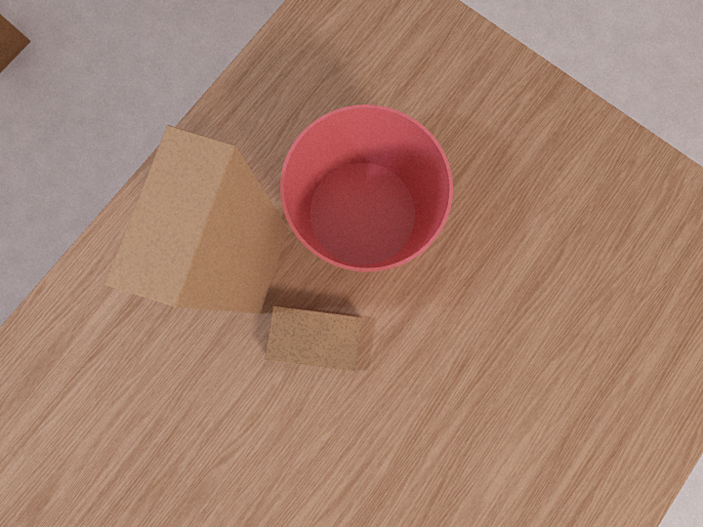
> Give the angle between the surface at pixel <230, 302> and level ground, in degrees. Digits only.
90
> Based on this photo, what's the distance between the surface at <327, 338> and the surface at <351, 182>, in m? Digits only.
0.18
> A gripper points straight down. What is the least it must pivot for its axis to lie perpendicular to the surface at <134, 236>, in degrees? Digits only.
0
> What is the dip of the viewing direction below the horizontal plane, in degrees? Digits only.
82
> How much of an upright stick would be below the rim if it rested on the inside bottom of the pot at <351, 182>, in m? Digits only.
0.10
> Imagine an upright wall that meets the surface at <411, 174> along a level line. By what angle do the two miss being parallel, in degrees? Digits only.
10
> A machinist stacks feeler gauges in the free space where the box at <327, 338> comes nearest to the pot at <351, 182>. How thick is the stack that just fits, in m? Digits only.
0.05
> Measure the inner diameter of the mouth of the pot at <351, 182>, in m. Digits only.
0.16
